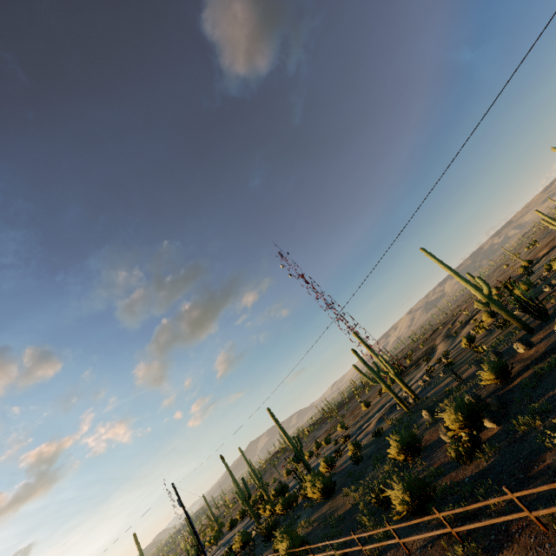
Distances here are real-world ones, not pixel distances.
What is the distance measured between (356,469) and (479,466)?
16490 mm

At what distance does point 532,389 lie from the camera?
13.8 m

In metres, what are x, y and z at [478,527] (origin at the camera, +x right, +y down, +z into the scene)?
(5.95, 7.42, 8.26)

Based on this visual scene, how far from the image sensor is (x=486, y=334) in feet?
117

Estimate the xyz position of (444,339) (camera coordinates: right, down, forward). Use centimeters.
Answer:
(4556, 1677, 7612)

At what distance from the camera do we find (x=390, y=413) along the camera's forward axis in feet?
120

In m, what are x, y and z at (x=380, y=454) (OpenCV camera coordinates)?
(8.45, 14.52, 22.83)

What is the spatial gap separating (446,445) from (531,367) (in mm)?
6856

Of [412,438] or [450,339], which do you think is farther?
[450,339]

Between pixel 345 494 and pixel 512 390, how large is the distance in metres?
13.5

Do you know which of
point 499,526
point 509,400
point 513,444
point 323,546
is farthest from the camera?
point 323,546

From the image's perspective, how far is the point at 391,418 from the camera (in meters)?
32.7

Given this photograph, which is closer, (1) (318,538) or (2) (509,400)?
(2) (509,400)

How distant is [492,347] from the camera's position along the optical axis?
26219mm

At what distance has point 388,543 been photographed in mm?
10164

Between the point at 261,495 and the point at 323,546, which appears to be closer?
the point at 323,546

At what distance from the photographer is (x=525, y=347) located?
19016 millimetres

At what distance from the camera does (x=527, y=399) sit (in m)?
12.9

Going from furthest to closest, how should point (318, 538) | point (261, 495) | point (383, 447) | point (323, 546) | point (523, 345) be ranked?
point (261, 495)
point (383, 447)
point (523, 345)
point (318, 538)
point (323, 546)

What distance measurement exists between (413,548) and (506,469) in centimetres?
424

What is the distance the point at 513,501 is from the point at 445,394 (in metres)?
19.3

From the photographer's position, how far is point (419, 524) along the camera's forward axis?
10.8 m

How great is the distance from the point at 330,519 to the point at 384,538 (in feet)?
32.3
